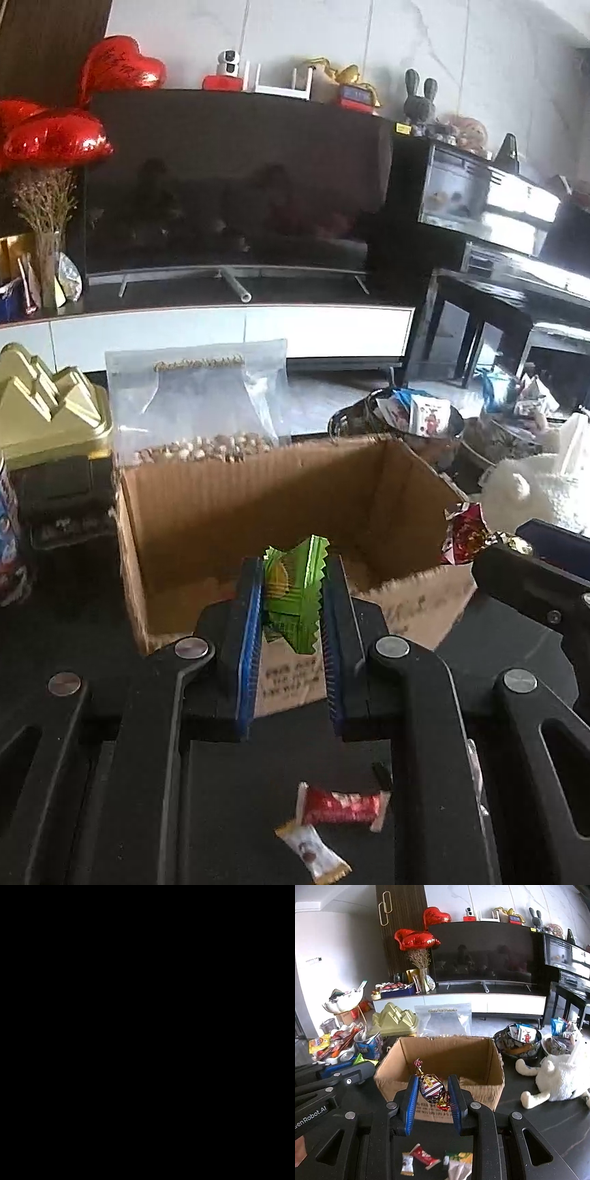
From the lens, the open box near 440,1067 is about 0.4 m away.
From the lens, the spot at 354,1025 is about 0.6 m away.
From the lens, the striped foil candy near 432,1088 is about 0.1 m away.
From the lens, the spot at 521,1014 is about 1.3 m away.
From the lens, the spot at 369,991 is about 2.8 m away.
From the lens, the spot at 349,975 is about 2.1 m away.
